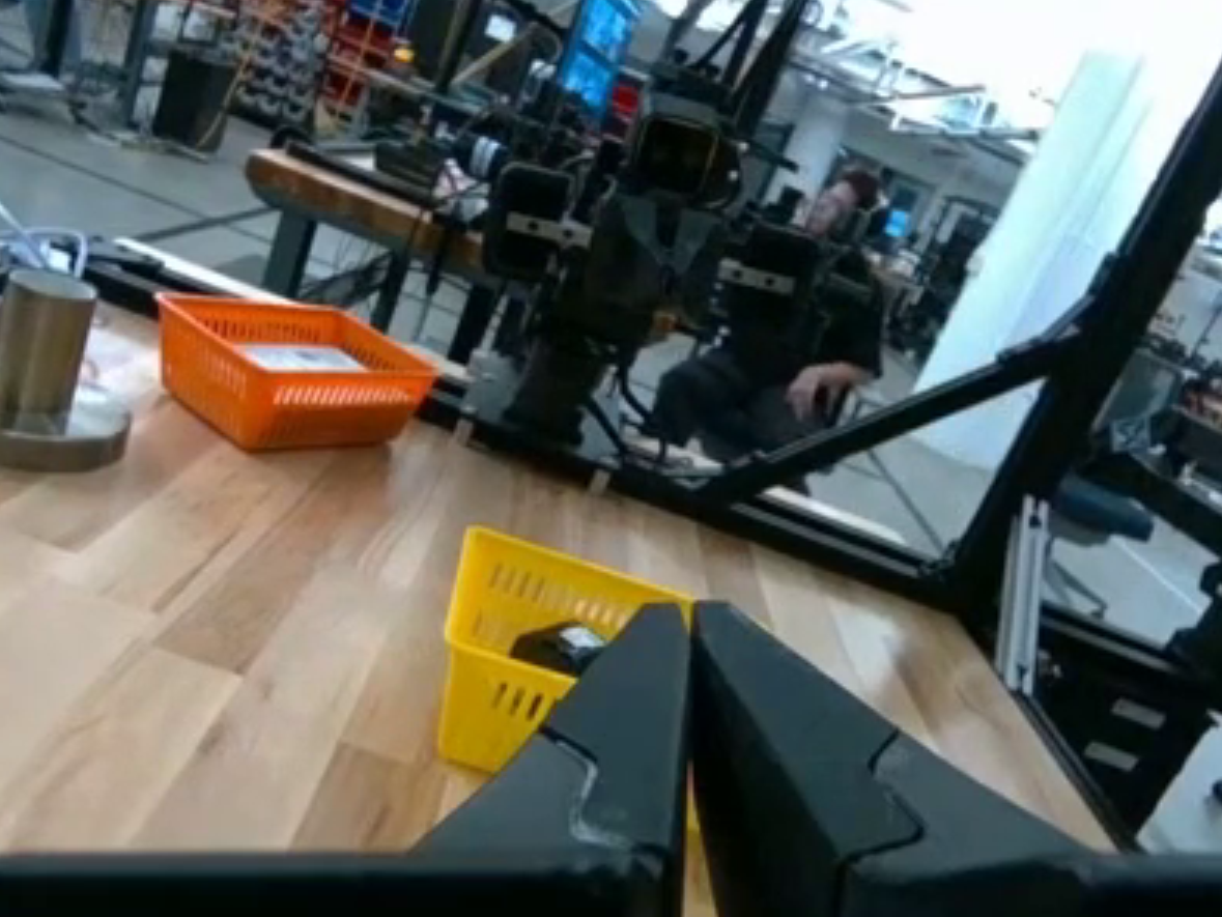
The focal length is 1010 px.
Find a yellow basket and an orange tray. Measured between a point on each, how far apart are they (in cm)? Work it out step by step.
Yellow basket: pixel (527, 585), depth: about 49.1 cm
Orange tray: pixel (272, 408), depth: about 59.0 cm
Offset across the image: about 18.4 cm
Depth offset = 59.0 - 49.1 = 9.9 cm
Straight-line distance = sqrt(offset across the image^2 + depth offset^2) = sqrt(18.4^2 + 9.9^2) = 20.9 cm
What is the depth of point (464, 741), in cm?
40.2
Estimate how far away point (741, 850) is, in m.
0.08
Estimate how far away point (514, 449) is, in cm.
77.8
